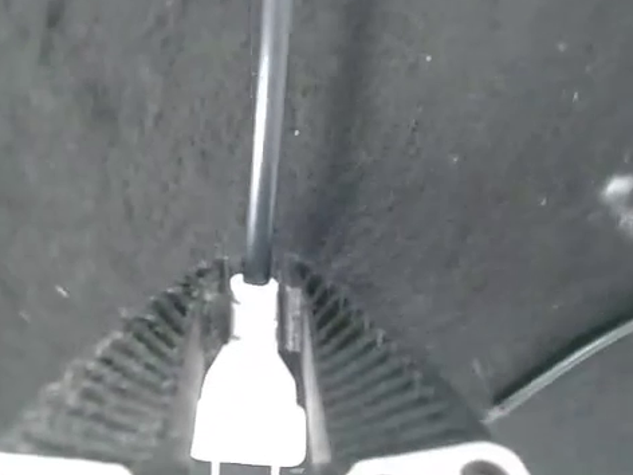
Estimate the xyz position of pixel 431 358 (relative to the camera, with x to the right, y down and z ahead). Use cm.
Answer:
(2.7, 2.8, 14.7)

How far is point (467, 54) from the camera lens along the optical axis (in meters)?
0.125

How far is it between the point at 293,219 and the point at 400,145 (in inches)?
1.12

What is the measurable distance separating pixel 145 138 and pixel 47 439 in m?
0.068

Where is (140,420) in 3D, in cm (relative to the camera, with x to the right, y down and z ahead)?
(-2.5, 2.5, 8.6)

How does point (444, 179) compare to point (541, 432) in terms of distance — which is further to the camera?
point (541, 432)

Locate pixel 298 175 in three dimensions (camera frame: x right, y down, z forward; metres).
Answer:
(-0.004, -0.014, 0.132)

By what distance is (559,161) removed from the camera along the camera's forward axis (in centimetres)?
13.2

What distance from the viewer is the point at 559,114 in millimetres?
129

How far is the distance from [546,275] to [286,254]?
0.192 ft

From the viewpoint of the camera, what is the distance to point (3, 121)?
128 millimetres

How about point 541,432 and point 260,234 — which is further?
point 541,432

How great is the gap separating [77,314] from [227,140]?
55 mm

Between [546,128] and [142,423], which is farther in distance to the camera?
[546,128]

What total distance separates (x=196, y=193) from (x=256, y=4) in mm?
42

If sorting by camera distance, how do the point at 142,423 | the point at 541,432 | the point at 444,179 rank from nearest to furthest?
the point at 142,423, the point at 444,179, the point at 541,432

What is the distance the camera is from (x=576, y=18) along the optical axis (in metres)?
0.123

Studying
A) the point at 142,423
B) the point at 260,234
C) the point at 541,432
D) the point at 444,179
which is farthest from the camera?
the point at 541,432

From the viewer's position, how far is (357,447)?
0.272 ft

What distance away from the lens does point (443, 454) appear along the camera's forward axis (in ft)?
0.266

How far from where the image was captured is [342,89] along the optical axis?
0.126 m

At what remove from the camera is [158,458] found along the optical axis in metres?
0.083
